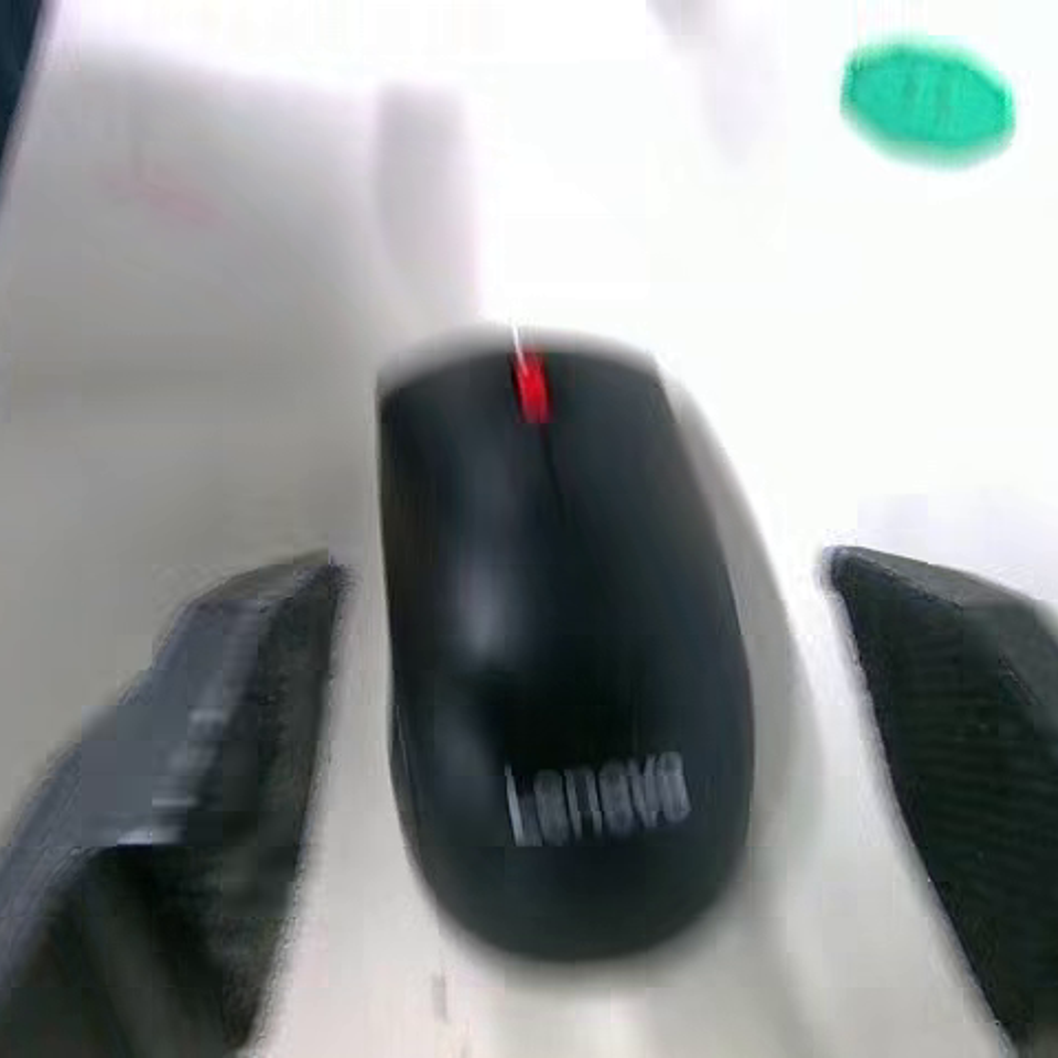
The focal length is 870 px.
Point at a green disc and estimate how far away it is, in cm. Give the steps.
Pixel: (924, 100)
Opposite edges: (840, 85), (1016, 115)
Apparent size = √((1016 - 840)² + (115 - 85)²) = 179 px
Physical size ≈ 4.8 cm
Distance from the camera = focal length · physical size / apparent size = 870 · 4.8 / 179 = 23.3 cm
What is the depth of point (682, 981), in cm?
13.4
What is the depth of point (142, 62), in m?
0.236
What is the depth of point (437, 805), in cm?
13.0
